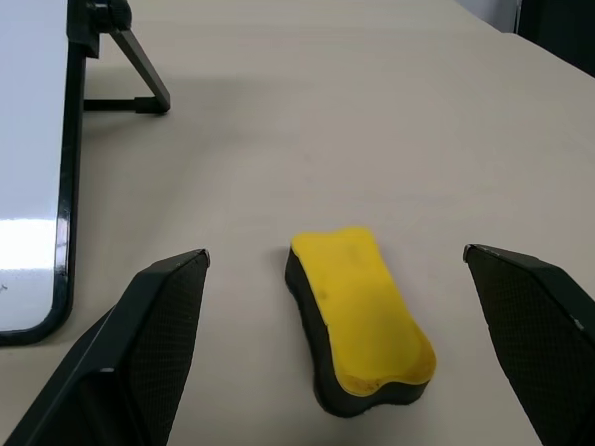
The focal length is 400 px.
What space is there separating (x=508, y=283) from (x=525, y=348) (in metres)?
0.014

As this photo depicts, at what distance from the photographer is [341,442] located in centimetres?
11.5

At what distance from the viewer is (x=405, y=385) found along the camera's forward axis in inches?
4.39

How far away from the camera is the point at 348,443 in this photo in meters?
0.115

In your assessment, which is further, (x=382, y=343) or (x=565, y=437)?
(x=382, y=343)

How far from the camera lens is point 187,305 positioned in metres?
0.086

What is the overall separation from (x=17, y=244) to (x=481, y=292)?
0.145m

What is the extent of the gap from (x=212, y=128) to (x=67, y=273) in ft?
0.427

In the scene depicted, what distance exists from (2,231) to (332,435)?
128 millimetres

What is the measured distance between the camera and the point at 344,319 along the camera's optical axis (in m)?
0.124

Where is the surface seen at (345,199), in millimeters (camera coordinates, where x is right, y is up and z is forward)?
(24, 12, 197)

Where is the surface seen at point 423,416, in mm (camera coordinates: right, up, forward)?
(39, -61, 122)

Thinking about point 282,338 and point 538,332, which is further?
point 282,338

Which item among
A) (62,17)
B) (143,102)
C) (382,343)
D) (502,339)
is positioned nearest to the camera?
(502,339)

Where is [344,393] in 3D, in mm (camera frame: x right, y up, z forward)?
(13, -48, 110)

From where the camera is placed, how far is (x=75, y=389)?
0.182ft

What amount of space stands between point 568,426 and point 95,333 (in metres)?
0.082

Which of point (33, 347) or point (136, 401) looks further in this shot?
point (33, 347)

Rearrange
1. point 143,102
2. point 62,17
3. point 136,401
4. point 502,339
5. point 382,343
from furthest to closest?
point 143,102, point 62,17, point 382,343, point 502,339, point 136,401

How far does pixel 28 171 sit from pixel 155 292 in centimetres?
10.3

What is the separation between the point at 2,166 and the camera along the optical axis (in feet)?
0.454

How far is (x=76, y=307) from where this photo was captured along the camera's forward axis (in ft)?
0.454

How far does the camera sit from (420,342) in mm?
121
